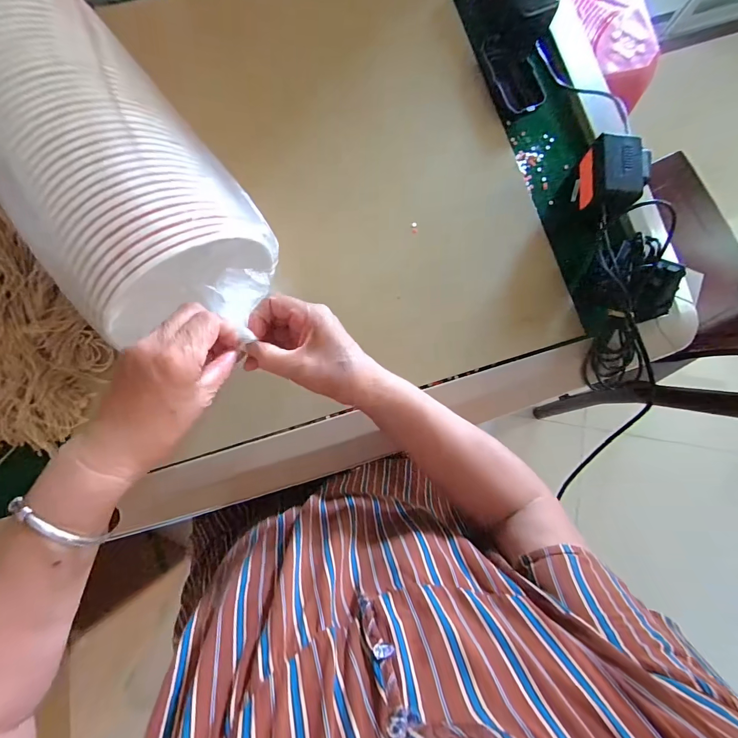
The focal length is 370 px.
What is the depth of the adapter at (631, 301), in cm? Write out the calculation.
Edges: (650, 237), (592, 387)
True size ~ 18.7 cm
Size in the image = sqrt((650 - 592)**2 + (387 - 237)**2) = 161 px
Depth = focal length * true size / size in the image = 370 * 18.7 / 161 = 43.0 cm
